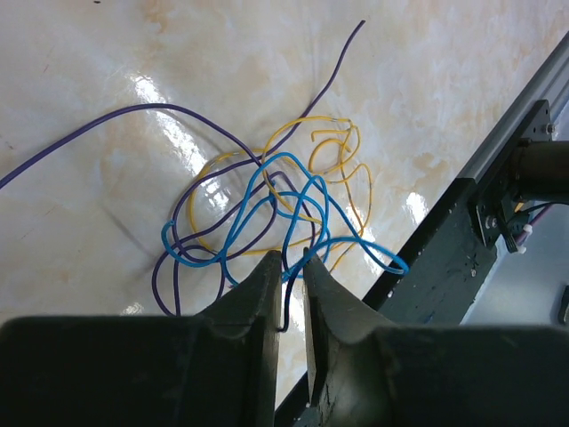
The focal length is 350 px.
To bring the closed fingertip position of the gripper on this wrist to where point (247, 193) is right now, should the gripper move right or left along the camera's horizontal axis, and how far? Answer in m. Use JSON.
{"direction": "left", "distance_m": 0.022}

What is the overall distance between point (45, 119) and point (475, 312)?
15.84 inches

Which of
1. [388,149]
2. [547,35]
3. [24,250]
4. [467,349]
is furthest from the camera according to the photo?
[547,35]

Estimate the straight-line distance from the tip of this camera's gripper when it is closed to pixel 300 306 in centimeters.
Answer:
7.2

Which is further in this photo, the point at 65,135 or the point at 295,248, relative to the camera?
the point at 295,248

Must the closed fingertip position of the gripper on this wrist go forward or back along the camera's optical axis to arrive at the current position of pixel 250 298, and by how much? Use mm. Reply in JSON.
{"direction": "back", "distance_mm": 57}

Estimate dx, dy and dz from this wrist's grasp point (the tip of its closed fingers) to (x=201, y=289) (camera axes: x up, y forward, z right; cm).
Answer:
(-1.7, 1.7, -4.3)

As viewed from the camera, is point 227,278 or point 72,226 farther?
point 227,278

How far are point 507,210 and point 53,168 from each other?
1.279 feet

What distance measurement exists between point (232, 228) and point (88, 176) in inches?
2.59

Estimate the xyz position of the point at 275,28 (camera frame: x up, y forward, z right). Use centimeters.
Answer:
(9.2, 17.1, -0.7)

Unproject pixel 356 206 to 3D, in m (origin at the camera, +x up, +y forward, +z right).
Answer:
(0.005, 0.230, 0.045)

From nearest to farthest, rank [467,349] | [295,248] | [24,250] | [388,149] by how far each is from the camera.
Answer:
[467,349] → [24,250] → [295,248] → [388,149]

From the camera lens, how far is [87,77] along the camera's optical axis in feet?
0.410

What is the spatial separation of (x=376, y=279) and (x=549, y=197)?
225mm

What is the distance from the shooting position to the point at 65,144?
12.4 centimetres

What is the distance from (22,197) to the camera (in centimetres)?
11.8

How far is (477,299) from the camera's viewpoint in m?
0.369

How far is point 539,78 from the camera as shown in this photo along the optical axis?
41.0 centimetres

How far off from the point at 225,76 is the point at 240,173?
1.78 inches

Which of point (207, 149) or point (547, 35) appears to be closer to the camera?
point (207, 149)

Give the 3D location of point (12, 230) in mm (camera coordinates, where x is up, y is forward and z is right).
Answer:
(-6, 118, -95)

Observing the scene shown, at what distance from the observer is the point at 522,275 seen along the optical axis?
451 mm

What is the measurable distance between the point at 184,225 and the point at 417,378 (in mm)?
139

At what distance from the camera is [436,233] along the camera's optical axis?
298 millimetres

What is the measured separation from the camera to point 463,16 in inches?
11.03

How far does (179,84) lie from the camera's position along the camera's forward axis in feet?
0.479
